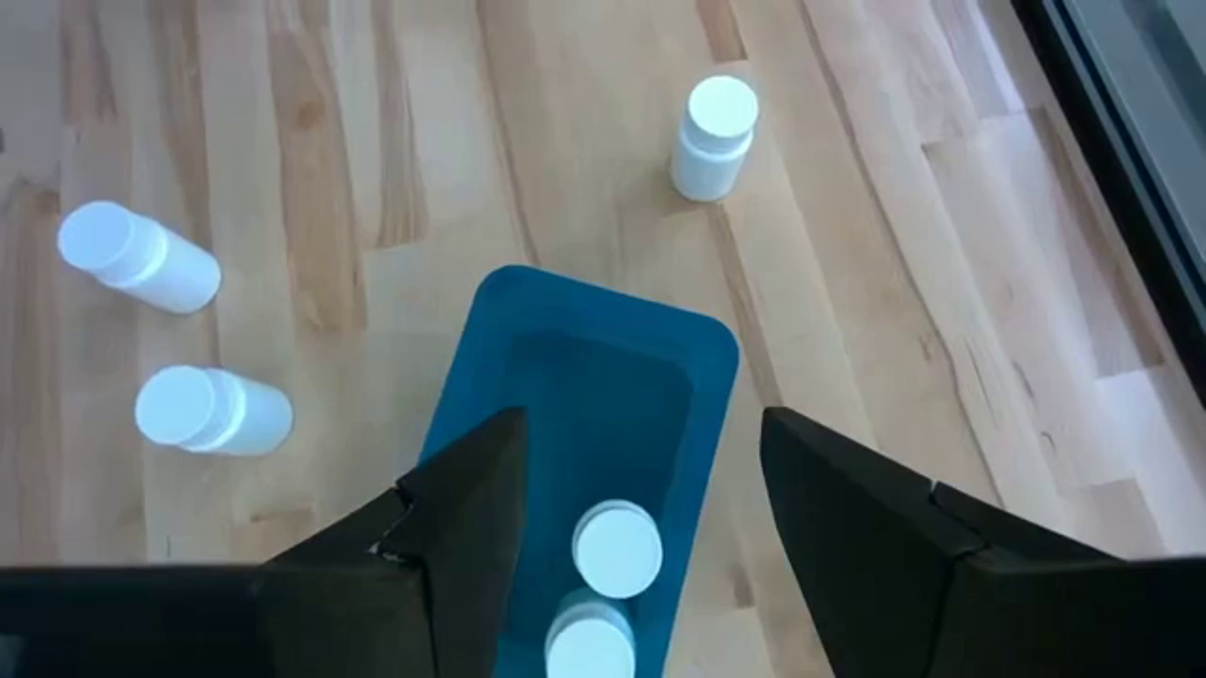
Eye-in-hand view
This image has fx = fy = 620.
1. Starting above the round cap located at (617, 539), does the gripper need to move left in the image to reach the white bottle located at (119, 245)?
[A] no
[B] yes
[B]
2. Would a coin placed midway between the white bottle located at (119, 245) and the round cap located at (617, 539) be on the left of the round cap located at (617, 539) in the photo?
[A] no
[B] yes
[B]
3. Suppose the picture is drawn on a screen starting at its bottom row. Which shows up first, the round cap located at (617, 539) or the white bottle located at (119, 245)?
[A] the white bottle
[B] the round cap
[B]
